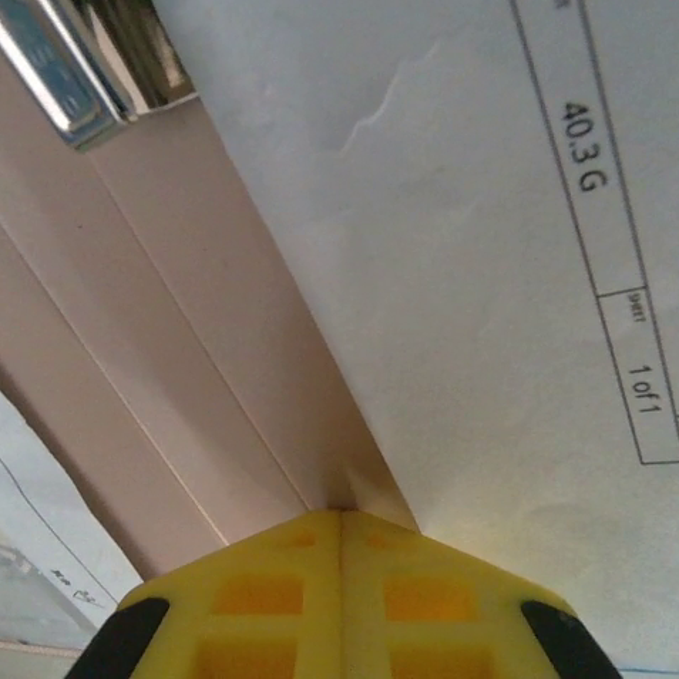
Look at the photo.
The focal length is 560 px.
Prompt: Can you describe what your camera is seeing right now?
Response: My yellow gripper, with black parts on both sides, is at the bottom of the view, closed in front of a pinkish-beige surface with straight lines running across it. A large white sheet with a printed, boxed section covers the right side, and a shiny metal object is in the top left. Part of another sheet with marks on it shows at the lower left.

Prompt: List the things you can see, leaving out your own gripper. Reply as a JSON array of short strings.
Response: ["large white printed sheet", "shiny metal object", "pinkish-beige surface with straight lines", "partly visible white sheet with marks"]

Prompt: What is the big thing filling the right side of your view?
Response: It's a white sheet of paper with printed text in boxes.

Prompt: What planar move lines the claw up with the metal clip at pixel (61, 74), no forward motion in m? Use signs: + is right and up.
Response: (-0.029, +0.071)

